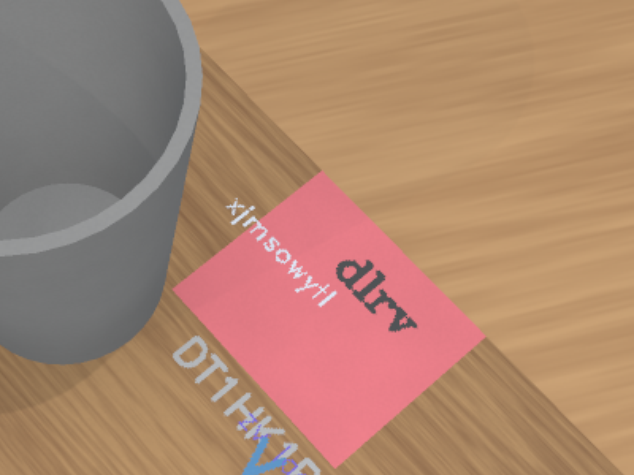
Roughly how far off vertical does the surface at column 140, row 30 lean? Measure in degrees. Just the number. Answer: 7
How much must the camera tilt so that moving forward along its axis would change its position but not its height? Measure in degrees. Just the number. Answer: 66
